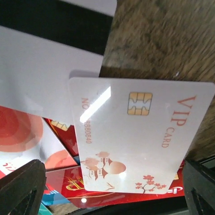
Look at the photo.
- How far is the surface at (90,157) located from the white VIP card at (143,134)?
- 3.3 cm
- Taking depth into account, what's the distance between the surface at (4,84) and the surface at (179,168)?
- 9.5 cm
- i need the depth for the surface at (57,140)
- 9.0 cm
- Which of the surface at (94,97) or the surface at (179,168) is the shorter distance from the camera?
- The surface at (94,97)
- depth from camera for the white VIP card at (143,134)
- 7.9 cm
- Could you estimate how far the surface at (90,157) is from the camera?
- 9.4 cm
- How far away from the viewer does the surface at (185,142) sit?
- 8.0 cm
